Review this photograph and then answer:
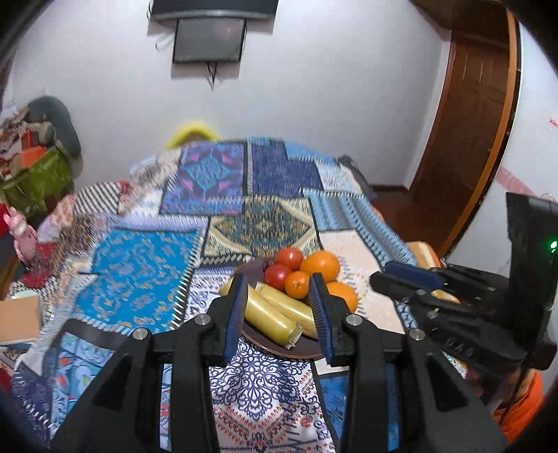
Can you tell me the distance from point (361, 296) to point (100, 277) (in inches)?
19.66

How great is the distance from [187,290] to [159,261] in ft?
0.318

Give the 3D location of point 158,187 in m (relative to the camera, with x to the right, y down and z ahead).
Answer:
(-0.297, -0.091, 0.459)

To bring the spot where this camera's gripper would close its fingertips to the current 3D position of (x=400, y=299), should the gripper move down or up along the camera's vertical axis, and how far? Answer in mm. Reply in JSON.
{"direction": "down", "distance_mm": 21}

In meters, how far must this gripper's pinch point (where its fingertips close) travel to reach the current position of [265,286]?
0.165

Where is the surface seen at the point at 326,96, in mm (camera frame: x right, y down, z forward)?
(330, -902, 1293)

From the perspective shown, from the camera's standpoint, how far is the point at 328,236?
0.456m

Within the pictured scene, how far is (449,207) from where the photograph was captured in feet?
5.133

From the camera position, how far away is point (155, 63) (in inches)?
32.44

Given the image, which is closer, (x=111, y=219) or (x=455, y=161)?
(x=111, y=219)

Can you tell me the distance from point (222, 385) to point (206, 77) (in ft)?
4.538

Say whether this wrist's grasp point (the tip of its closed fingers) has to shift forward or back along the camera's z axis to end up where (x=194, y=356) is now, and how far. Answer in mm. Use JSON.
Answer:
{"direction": "back", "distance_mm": 74}

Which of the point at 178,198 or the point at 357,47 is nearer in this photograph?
the point at 178,198

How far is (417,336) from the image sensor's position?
6.2 cm

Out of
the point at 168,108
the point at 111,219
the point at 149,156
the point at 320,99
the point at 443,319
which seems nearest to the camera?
the point at 443,319

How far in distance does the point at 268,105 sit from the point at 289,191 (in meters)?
0.984

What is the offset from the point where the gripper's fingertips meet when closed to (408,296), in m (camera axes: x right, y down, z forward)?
(0.094, 0.018, 0.001)

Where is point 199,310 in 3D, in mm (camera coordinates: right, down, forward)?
(-113, 120, 268)

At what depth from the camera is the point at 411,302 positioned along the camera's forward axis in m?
0.124

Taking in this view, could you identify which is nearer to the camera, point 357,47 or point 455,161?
point 357,47

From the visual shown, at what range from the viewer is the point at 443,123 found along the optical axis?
4.786ft

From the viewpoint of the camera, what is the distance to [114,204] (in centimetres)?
64.0

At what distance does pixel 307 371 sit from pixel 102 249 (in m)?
0.458

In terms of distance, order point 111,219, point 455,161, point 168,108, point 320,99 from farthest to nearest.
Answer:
point 455,161 > point 320,99 > point 168,108 > point 111,219

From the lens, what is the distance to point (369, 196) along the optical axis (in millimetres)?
1549

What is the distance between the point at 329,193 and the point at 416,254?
27.9 centimetres

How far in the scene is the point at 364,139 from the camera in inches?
63.53
